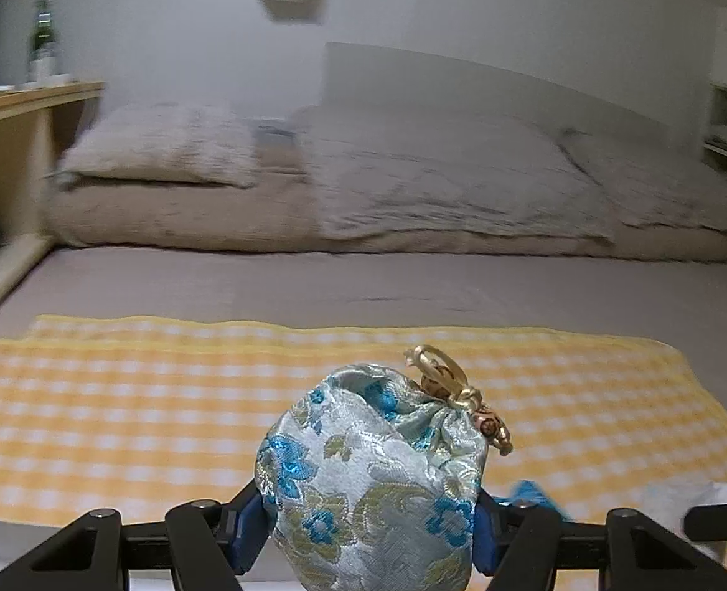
### am i right that the point at <525, 390> is further from camera than the silver-blue floral drawstring pouch at <375, 481>
(Y/N)
Y.

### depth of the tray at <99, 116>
I can't see the tray here.

### Locate a yellow checked cloth with one point.
<117, 419>

